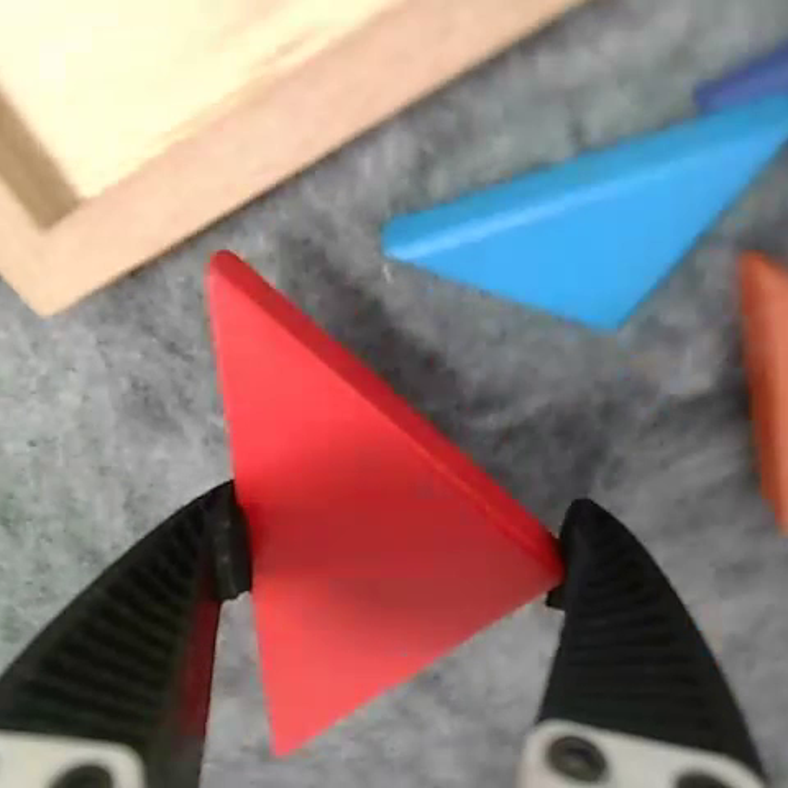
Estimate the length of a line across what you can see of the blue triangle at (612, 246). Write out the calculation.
Actual size ~ 2.2 cm
Edge pixels: (582, 154), (634, 310)
Size in the image = sqrt((634 - 582)**2 + (310 - 154)**2) = 164 px
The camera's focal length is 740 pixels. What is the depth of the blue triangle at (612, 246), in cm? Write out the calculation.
Depth = focal length * actual size / size in the image = 740 * 2.2 / 164 = 9.9 cm
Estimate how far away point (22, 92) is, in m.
0.097
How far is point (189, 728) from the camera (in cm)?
8.9
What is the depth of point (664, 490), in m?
0.124
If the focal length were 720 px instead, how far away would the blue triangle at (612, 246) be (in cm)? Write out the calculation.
Depth = focal length * actual size / size in the image = 720 * 2.2 / 164 = 9.7 cm
